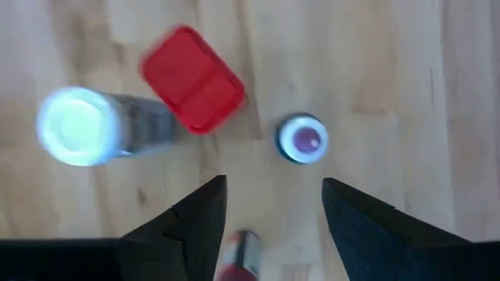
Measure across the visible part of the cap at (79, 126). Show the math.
True span ≈ 4.4 cm
Edge pixels: (79, 87), (79, 165)
Span in the image = 165 - 87 = 78 px
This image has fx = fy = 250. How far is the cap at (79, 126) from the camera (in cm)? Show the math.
Distance = focal length × true span / span in the image = 250 × 4.4 / 78 = 14.1 cm
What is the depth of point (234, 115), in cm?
24.4
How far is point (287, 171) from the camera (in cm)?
24.7
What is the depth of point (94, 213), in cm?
25.6
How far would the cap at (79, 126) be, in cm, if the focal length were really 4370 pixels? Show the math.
Distance = focal length × true span / span in the image = 4370 × 4.4 / 78 = 246.5 cm
